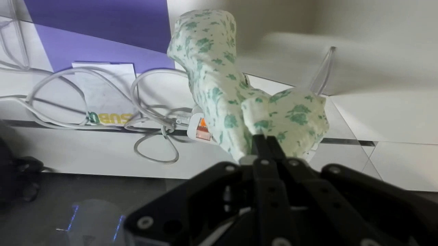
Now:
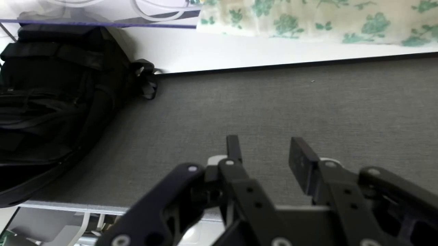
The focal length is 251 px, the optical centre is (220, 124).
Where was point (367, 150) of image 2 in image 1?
out of view
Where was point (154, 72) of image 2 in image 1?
[41, 170]
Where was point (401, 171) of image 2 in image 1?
out of view
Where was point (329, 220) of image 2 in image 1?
on the gripper
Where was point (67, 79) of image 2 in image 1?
out of view
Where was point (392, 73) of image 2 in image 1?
hidden
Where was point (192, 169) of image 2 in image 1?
on the gripper
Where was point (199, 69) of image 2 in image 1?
[94, 173]
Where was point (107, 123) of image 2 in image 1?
out of view
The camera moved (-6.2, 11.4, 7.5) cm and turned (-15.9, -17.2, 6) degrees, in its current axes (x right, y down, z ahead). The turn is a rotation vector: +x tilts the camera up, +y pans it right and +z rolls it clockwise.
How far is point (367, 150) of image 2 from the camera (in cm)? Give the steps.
In image 1: out of view, so can't triangulate
Depth ≈ 48.1 cm
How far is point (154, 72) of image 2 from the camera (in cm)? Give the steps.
In image 1: (41, 170)
Lens distortion: small
Corrected for the turn = (41, 170) rotated by (15.9, 17.2, -6) degrees = (141, 110)
Disparity in y = 110 − 72 = 38 px
Pixels from centre = 110 − 124 = -14 px
Depth = (focal length × move down − pixels from centre × move ahead) / disparity = (251 × 11.4 − (-14) × 7.5) / 38 = (2861.4 − (-105)) / 38 = 2966.4 / 38 = 78.1 cm
